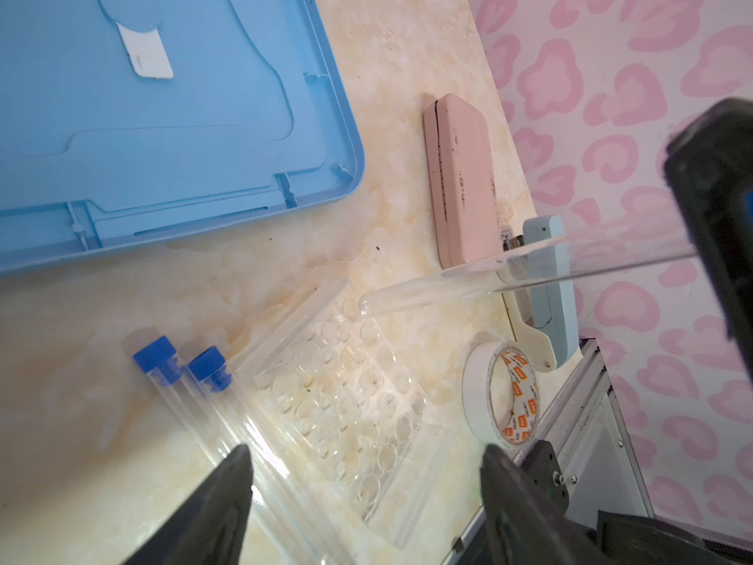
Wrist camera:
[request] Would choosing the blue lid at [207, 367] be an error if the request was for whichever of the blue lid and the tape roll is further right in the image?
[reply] yes
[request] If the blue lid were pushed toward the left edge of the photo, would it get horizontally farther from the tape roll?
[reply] yes
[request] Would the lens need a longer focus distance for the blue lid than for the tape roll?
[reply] no
